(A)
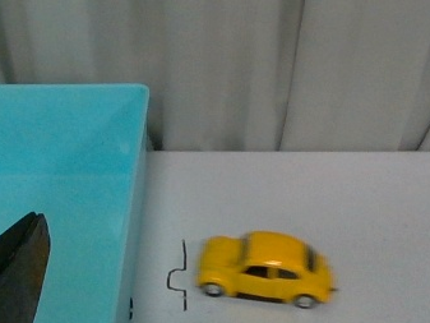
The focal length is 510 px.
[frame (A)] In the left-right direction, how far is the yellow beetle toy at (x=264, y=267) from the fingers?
41 millimetres to the right, roughly.
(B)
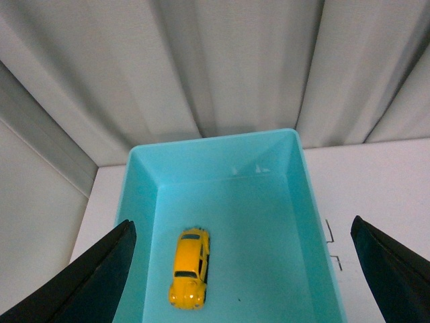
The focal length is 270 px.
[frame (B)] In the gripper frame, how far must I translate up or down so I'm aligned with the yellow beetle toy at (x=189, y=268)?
About 209 millimetres down.
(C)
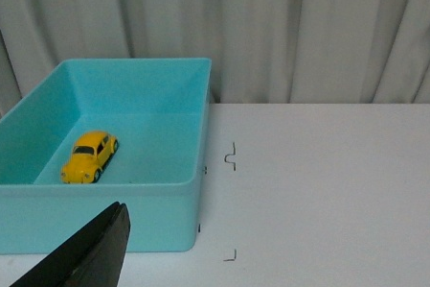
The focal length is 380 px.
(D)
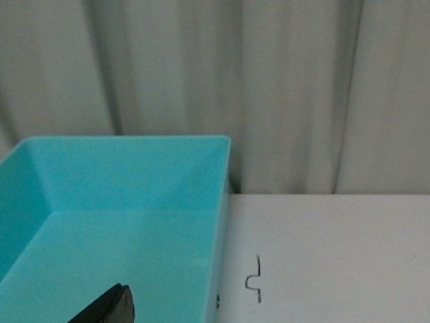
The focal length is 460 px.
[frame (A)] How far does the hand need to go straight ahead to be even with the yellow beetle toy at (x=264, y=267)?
197 millimetres ahead.
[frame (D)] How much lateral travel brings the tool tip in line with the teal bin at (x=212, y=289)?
That's 53 millimetres to the left.
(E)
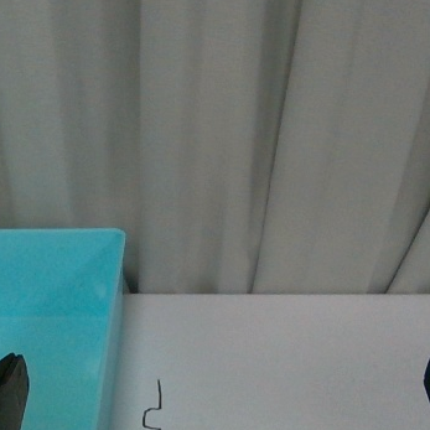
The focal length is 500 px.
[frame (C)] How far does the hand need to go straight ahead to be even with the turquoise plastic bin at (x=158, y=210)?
That'd be 202 millimetres.
